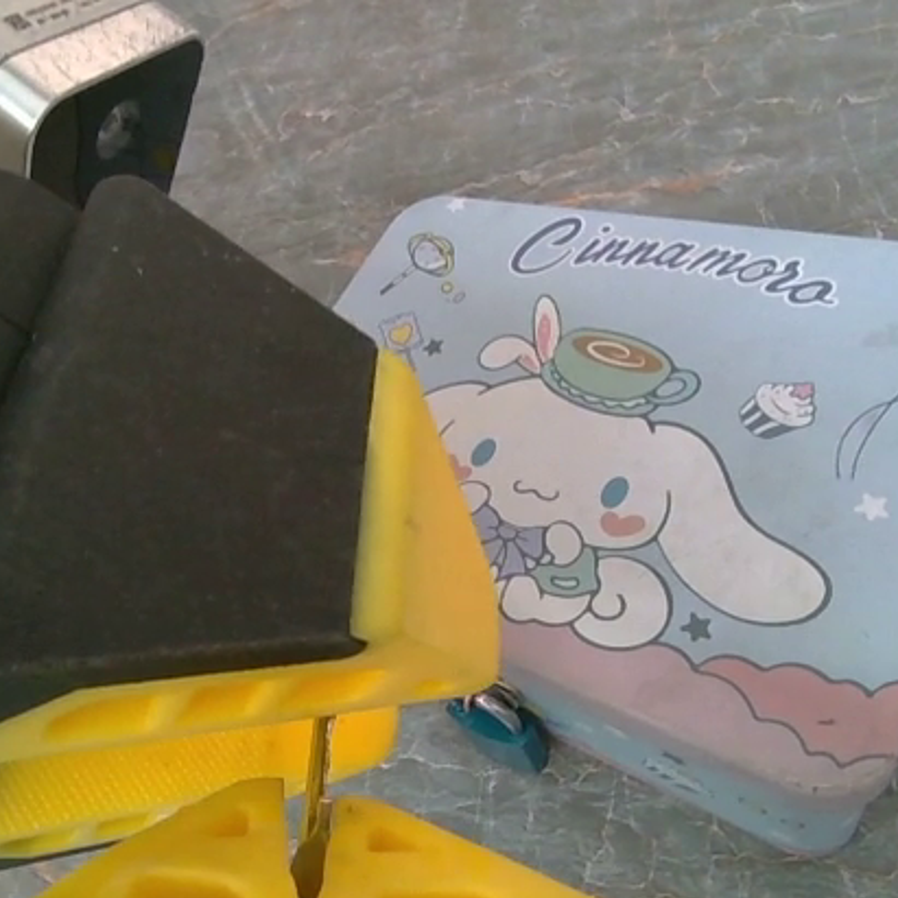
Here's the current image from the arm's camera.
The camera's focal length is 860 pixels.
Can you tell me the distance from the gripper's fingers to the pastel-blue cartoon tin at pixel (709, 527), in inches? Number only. 4.9
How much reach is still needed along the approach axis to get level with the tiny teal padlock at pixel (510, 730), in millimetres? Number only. 107
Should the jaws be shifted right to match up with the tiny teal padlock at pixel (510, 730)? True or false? True.
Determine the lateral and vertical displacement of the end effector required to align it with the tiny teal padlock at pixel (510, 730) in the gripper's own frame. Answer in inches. right: 1.9, then down: 2.9
